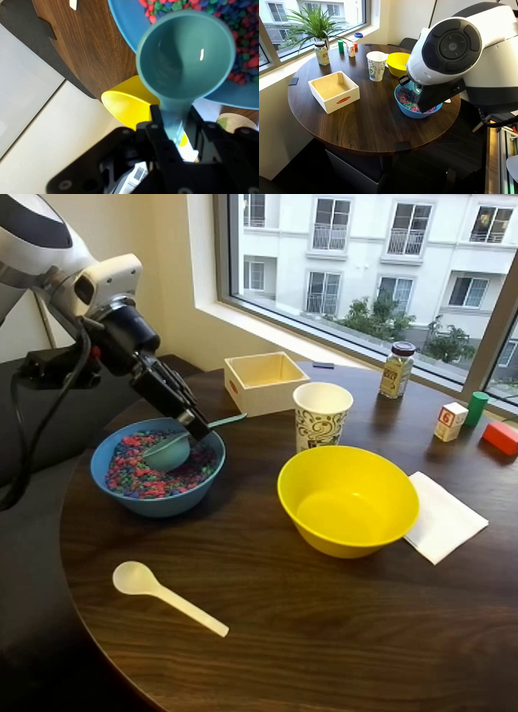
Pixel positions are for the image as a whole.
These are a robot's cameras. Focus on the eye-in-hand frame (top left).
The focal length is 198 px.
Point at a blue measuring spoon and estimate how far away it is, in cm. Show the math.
Position in the image: (185, 53)
Edge pixels: (140, 40), (211, 92)
Apparent size = √((211 - 140)² + (92 - 40)²) = 88 px
Actual size ≈ 5.9 cm
Depth = focal length × actual size / apparent size = 198 × 5.9 / 88 = 13.3 cm
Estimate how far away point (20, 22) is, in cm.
138.8
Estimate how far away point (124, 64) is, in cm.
36.6
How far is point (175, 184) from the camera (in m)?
0.072
